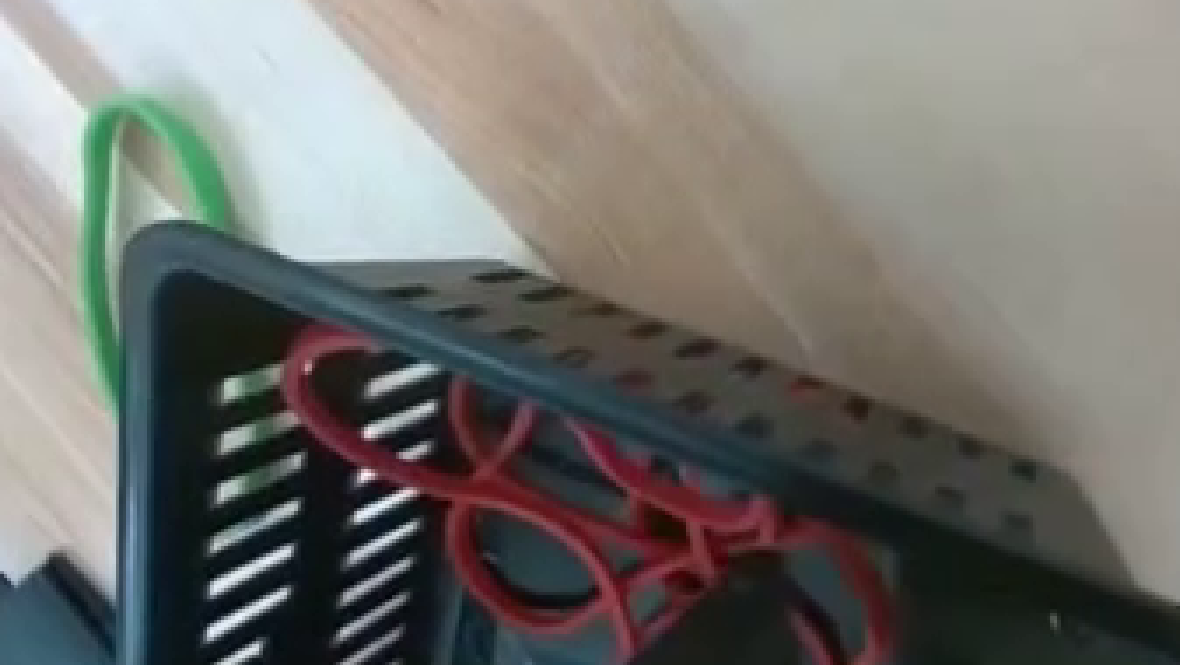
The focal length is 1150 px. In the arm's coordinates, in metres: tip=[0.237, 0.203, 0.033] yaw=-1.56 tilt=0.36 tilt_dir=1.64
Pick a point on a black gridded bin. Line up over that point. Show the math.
Black gridded bin: pixel (281, 561)
Spot straight below the gripper: (926, 440)
Error right in the image ≈ -0.077 m
Error up in the image ≈ -0.017 m
Image right, in the arm's axes = (cos(yaw), sin(yaw)) = (cos(-1.56), sin(-1.56)) = (0.011, -1.000)
Image up, in the arm's axes = (-sin(yaw), cos(yaw)) = (1.000, 0.011)
Move = error right * image right + error up * image up = -0.077 * (0.011, -1.000) + (-0.017) * (1.000, 0.011) = (-0.018, 0.077) m
New position = tip + move = (0.237, 0.203) + (-0.018, 0.077) = (0.219, 0.280) m
Distance to move = sqrt((-0.018)^2 + 0.077^2) = 0.079 m
Lined up to begin with (within 0.02 m)? 0.079 >= 0.02, so no
